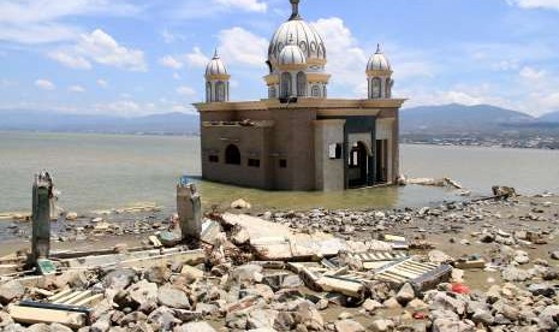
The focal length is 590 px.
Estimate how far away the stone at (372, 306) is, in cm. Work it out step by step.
Edge pixels: (362, 303), (381, 307)
Real span ≈ 36.9 cm
Apparent span = √((381 − 362)² + (307 − 303)²) = 19 px
Distance from the camera = focal length × real span / apparent span = 590 × 36.9 / 19 = 1145.8 cm
